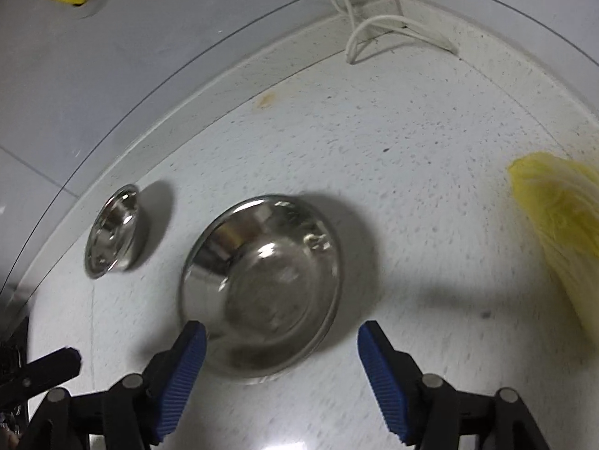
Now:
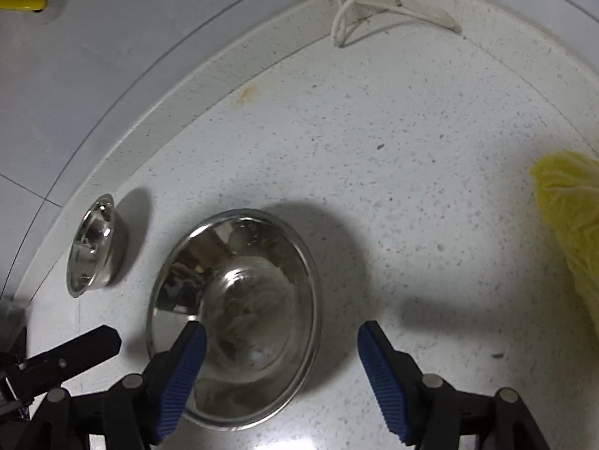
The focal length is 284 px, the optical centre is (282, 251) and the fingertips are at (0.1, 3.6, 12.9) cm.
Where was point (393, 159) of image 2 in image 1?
[397, 160]
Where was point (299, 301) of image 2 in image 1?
[319, 272]
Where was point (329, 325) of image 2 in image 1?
[346, 292]
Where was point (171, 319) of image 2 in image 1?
[201, 290]
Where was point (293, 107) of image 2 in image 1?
[310, 114]
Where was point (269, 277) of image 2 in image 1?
[293, 253]
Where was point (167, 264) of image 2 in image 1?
[199, 242]
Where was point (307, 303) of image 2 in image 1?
[326, 274]
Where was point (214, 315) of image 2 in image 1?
[240, 289]
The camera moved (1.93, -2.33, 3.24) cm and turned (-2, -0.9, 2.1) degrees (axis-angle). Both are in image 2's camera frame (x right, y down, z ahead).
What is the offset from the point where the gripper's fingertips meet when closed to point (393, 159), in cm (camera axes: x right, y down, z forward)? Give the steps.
In image 1: (397, 160)
Lens distortion: too large to triangulate
Depth by eye: about 17.8 cm
Right of the camera: about 7.7 cm
Down from the camera: about -6.4 cm
From the fingertips = (right, down, depth) - fingertips = (7.7, -6.4, 17.8) - (0.1, 3.6, 12.9) = (7.6, -10.0, 4.9) cm
If I closed now, would that point be between the fingertips? no
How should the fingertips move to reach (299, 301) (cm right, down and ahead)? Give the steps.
In image 1: (319, 272)
Lens distortion: small
Without the rotation = (319, 272) rotated by (2, 0.9, -2.1) degrees = (324, 261)
Shift in y = 261 - 301 = -40 px
Pixels from centre = 261 - 251 = 10 px
Depth = (focal length * move down - pixels from centre * move ahead) / shift = (284 * (-2.33) - 10 * 3.24) / (-40) = (-661.72 - 32.4) / (-40) = -694.12 / (-40) = 17.4 cm
Right of the camera = (x - centre x) * depth / focal length = (299 - 282) * 17.4 / 284 = 1.0 cm
Down from the camera = (y - centre y) * depth / focal length = (301 - 251) * 17.4 / 284 = 3.1 cm
From the fingertips = (right, down, depth) - fingertips = (1.0, 3.1, 17.4) - (0.1, 3.6, 12.9) = (0.9, -0.5, 4.5) cm
If I closed now, would that point be between the fingertips? no
